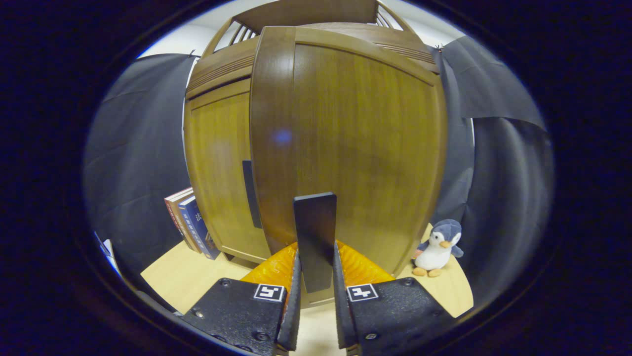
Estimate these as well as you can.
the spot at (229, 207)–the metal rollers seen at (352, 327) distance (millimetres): metal rollers not found
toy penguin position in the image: (437, 247)
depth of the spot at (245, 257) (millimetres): 384
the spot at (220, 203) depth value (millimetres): 332
